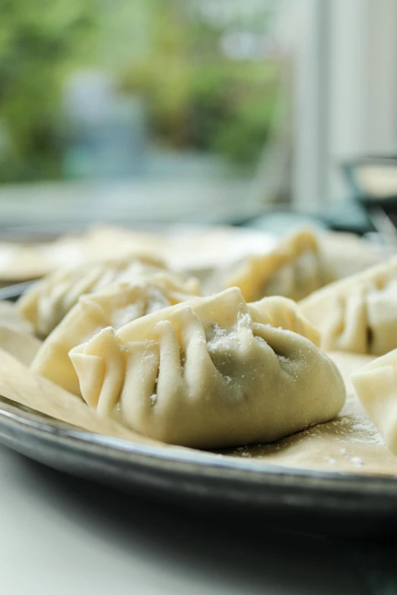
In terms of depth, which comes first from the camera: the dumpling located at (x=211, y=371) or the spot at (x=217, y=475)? That's the spot at (x=217, y=475).
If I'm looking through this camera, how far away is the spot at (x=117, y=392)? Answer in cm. Roughly 30.7 cm.
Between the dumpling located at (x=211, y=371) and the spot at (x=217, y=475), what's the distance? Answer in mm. About 62 mm, straight-line.
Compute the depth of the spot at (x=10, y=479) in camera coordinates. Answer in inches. Approximately 11.7 in.
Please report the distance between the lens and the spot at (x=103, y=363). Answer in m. Approximately 0.309 m.
